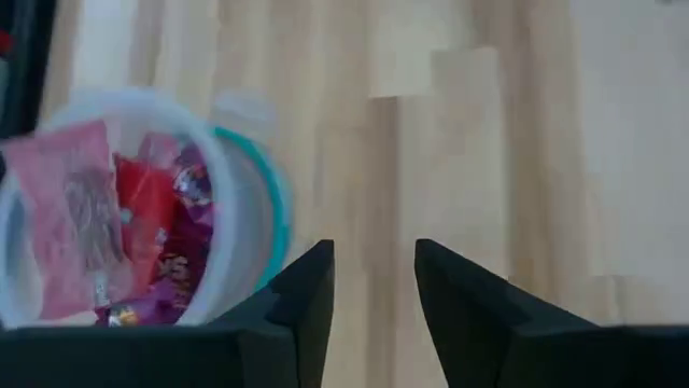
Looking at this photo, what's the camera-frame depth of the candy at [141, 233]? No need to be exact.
198 millimetres
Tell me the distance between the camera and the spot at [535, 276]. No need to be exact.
212 millimetres
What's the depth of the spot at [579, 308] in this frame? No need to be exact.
203 millimetres
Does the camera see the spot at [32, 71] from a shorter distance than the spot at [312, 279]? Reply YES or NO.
NO
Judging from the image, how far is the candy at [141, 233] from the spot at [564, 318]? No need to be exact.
208 millimetres
